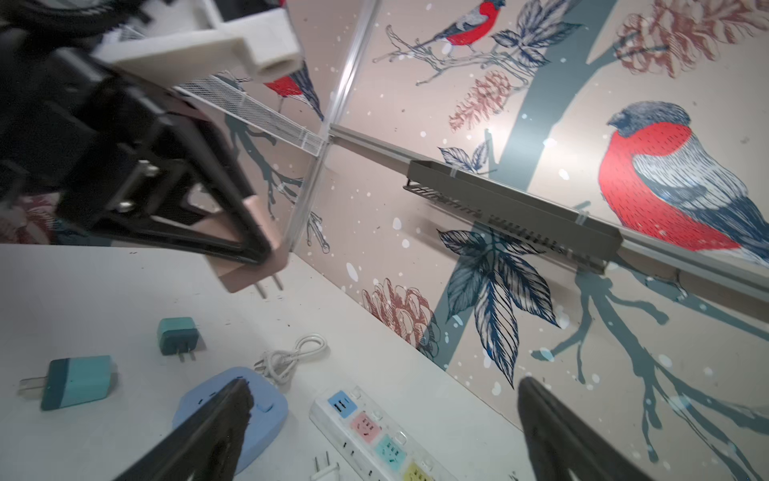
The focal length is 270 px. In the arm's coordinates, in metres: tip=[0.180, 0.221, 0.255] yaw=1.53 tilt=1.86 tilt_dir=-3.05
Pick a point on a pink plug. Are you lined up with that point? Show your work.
Pink plug: pixel (239, 273)
Going straight down, the gripper lands: below the picture
Offset right in the picture: about -0.088 m
Offset up in the picture: about 0.077 m
Picture right, in the arm's axes = (cos(yaw), sin(yaw)) = (cos(1.53), sin(1.53)) = (0.041, 0.999)
Picture up, in the arm's axes = (-sin(yaw), cos(yaw)) = (-0.999, 0.041)
Move = offset right * picture right + offset up * picture up = -0.088 * (0.041, 0.999) + 0.077 * (-0.999, 0.041) = (-0.081, -0.085) m
New position = tip + move = (0.180, 0.221) + (-0.081, -0.085) = (0.099, 0.136) m
Distance to move = sqrt((-0.081)^2 + (-0.085)^2) = 0.117 m
Lined up (within 0.02 m)? 0.117 >= 0.02, so no
